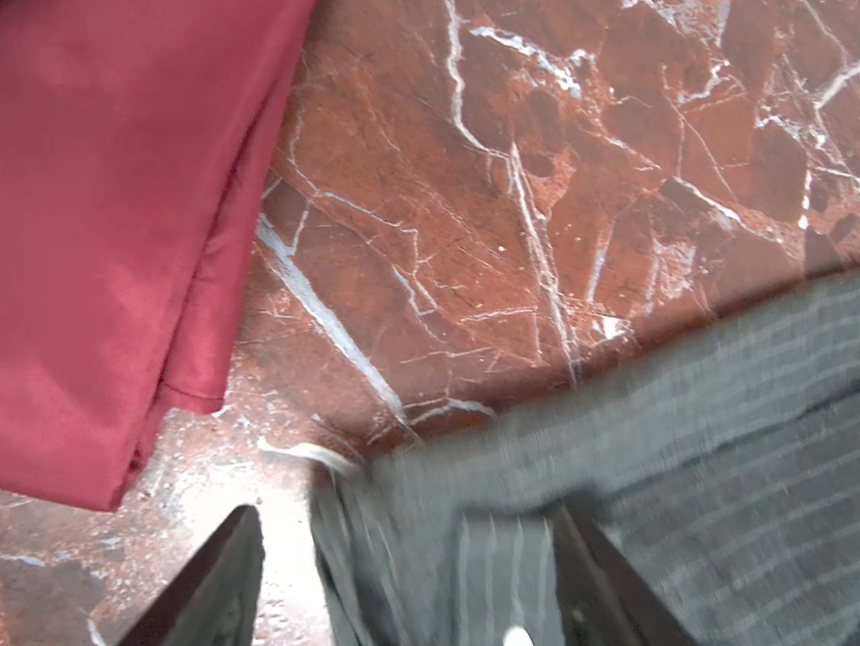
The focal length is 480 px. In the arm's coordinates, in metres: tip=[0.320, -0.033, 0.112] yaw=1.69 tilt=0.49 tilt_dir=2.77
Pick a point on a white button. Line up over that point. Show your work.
White button: pixel (517, 637)
Where the gripper would land: (341, 386)
Error right in the image ≈ 0.070 m
Error up in the image ≈ -0.099 m
Image right, in the arm's axes = (cos(yaw), sin(yaw)) = (cos(1.69), sin(1.69)) = (-0.119, 0.993)
Image up, in the arm's axes = (-sin(yaw), cos(yaw)) = (-0.993, -0.119)
Move = error right × image right + error up × image up = 0.070 × (-0.119, 0.993) + (-0.099) × (-0.993, -0.119) = (0.090, 0.081) m
Target = tip + move = (0.320, -0.033) + (0.090, 0.081) = (0.410, 0.048) m
Length of the move = √(0.090² + 0.081²) = 0.121 m
Already lined up (within 0.02 m)? 0.121 ≥ 0.02, so no
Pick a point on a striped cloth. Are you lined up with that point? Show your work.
Striped cloth: pixel (833, 468)
Where the gripper would land: (341, 386)
Error right in the image ≈ 0.234 m
Error up in the image ≈ -0.048 m
Image right, in the arm's axes = (cos(yaw), sin(yaw)) = (cos(1.69), sin(1.69)) = (-0.119, 0.993)
Image up, in the arm's axes = (-sin(yaw), cos(yaw)) = (-0.993, -0.119)
Move = error right × image right + error up × image up = 0.234 × (-0.119, 0.993) + (-0.048) × (-0.993, -0.119) = (0.020, 0.238) m
Target = tip + move = (0.320, -0.033) + (0.020, 0.238) = (0.340, 0.205) m
Length of the move = √(0.020² + 0.238²) = 0.239 m
Lined up (within 0.02 m)? 0.239 ≥ 0.02, so no
